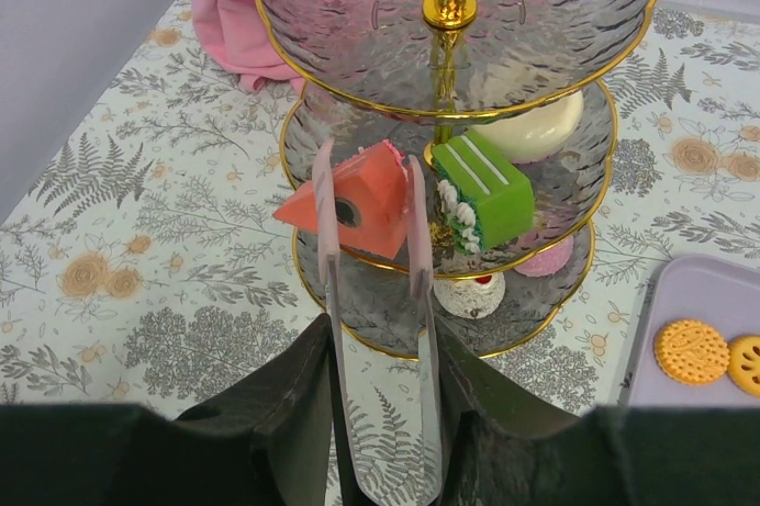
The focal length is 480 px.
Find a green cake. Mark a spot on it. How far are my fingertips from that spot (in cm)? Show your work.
Where the fingertips would meet: at (379, 327), depth ≈ 14.9 cm
Green cake: at (485, 191), depth ≈ 24.0 cm
Ahead = object depth - fingertip depth = 24.0 - 14.9 = 9.1 cm
Right of the fingertips ≈ 5.3 cm
Down from the fingertips ≈ -5.7 cm
Total distance = √(ahead² + right² + down²) = √(9.1² + 5.3² + (-5.7)²) = 12.0 cm
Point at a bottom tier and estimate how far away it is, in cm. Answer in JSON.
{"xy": [379, 310], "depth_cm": 38.9}
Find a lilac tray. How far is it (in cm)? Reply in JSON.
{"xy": [712, 291], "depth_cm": 36.6}
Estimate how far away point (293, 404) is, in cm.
7.9
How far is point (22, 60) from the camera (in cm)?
48.1
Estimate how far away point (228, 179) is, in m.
0.46
